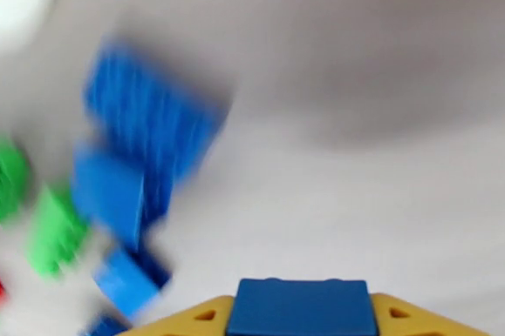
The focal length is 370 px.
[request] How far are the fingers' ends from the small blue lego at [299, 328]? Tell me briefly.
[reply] Measured at the fingertips, my distance to the small blue lego at [299, 328] is 2.6 centimetres.
